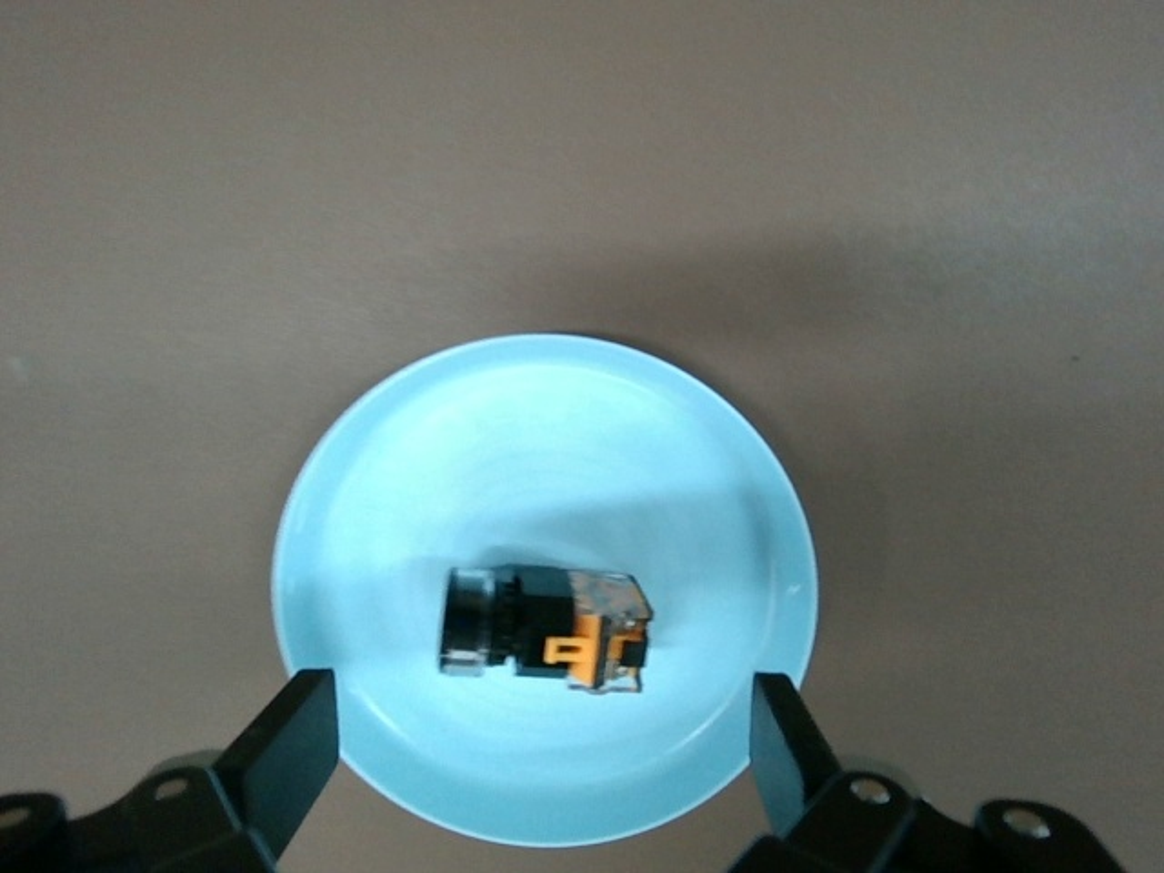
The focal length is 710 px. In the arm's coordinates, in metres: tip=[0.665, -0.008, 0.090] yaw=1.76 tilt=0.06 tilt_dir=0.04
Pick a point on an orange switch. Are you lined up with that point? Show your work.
Orange switch: at (546, 628)
Spot straight below the gripper: (556, 615)
Gap right in the image ≈ -0.003 m
Gap up in the image ≈ -0.004 m
Image right, in the arm's axes = (cos(yaw), sin(yaw)) = (cos(1.76), sin(1.76)) = (-0.188, 0.982)
Image up, in the arm's axes = (-sin(yaw), cos(yaw)) = (-0.982, -0.188)
Move = gap right × image right + gap up × image up = -0.003 × (-0.188, 0.982) + (-0.004) × (-0.982, -0.188) = (0.004, -0.002) m
New position = tip + move = (0.665, -0.008) + (0.004, -0.002) = (0.669, -0.010) m
Length of the move = √(0.004² + (-0.002)²) = 0.004 m
Lined up (within 0.02 m)? 0.004 < 0.02, so yes
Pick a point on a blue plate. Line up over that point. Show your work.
Blue plate: at (546, 437)
Spot straight below the gripper: (556, 615)
Gap right in the image ≈ -0.003 m
Gap up in the image ≈ 0.053 m
Image right, in the arm's axes = (cos(yaw), sin(yaw)) = (cos(1.76), sin(1.76)) = (-0.188, 0.982)
Image up, in the arm's axes = (-sin(yaw), cos(yaw)) = (-0.982, -0.188)
Move = gap right × image right + gap up × image up = -0.003 × (-0.188, 0.982) + 0.053 × (-0.982, -0.188) = (-0.051, -0.013) m
New position = tip + move = (0.665, -0.008) + (-0.051, -0.013) = (0.614, -0.021) m
Length of the move = √((-0.051)² + (-0.013)²) = 0.053 m
Already lined up (within 0.02 m)? 0.053 ≥ 0.02, so no
